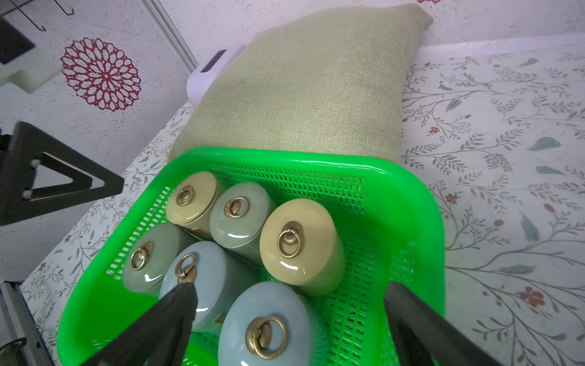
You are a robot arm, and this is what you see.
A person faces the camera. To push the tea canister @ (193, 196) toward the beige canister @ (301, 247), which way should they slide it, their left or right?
left
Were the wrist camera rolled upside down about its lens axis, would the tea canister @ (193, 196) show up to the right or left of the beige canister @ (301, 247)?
right
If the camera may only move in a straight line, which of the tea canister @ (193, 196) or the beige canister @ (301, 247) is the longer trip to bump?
the tea canister
